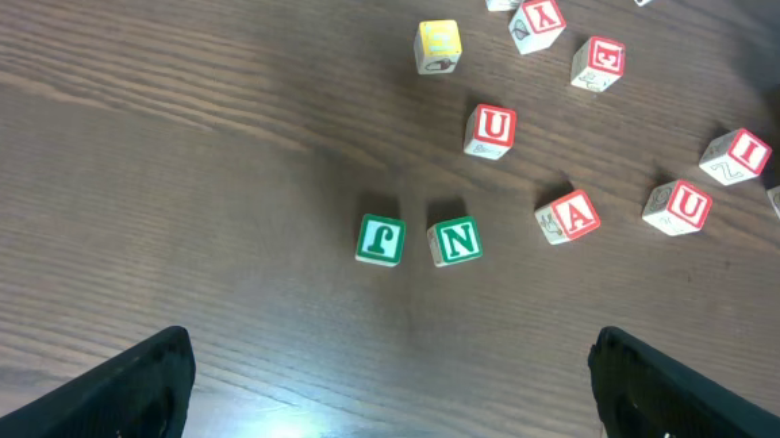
[request] If this photo were printed on thin paper and viewed through the back against a light, would the yellow-topped cube located at (437,46) appear to the left or right of the block located at (734,157)?
Options: left | right
[reply] right
[request] If a vertical line swept across the image from right to left, which would it hit last: the block located at (734,157) or the yellow-topped cube located at (437,46)?
Options: the block | the yellow-topped cube
[reply] the yellow-topped cube
